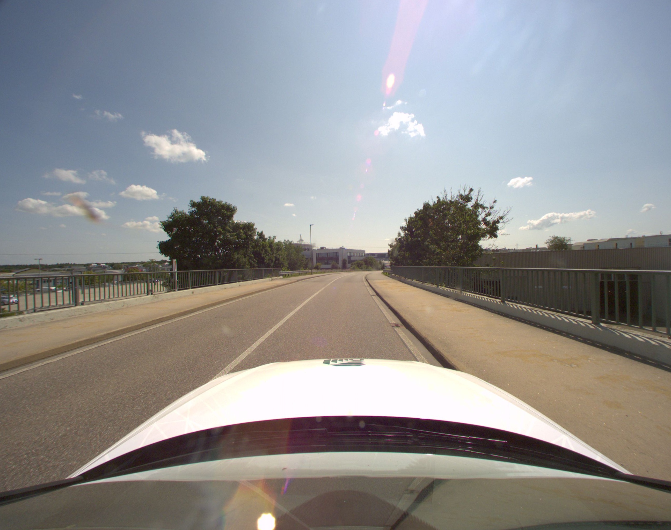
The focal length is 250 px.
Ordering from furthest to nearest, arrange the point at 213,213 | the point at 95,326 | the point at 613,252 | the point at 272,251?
1. the point at 613,252
2. the point at 272,251
3. the point at 213,213
4. the point at 95,326

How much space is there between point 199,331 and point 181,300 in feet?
17.6

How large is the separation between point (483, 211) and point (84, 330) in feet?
71.7

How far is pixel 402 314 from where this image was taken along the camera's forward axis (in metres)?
6.77

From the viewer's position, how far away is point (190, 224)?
22.5 meters

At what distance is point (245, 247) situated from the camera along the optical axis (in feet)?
85.9

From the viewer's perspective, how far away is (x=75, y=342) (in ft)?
15.4

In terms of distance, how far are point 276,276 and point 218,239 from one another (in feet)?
23.0

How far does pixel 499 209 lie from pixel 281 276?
20.8m

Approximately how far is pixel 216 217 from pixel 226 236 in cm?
240

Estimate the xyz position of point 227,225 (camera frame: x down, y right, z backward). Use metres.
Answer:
(-3.48, -10.41, -23.19)

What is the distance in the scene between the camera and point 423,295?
34.6 ft

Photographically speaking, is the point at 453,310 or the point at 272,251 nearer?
the point at 453,310

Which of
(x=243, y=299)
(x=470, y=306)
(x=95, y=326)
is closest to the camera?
(x=95, y=326)

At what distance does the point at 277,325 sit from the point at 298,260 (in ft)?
119

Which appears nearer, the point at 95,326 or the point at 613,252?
the point at 95,326

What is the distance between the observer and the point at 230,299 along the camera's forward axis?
1074cm

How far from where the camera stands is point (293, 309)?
865 centimetres

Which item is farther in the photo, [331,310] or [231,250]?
[231,250]

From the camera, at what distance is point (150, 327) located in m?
6.25

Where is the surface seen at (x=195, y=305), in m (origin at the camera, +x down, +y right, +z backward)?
(1.44, -5.00, -8.66)

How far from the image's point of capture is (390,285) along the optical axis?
52.3 ft

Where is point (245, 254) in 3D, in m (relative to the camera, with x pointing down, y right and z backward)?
(-0.92, -9.45, -25.01)
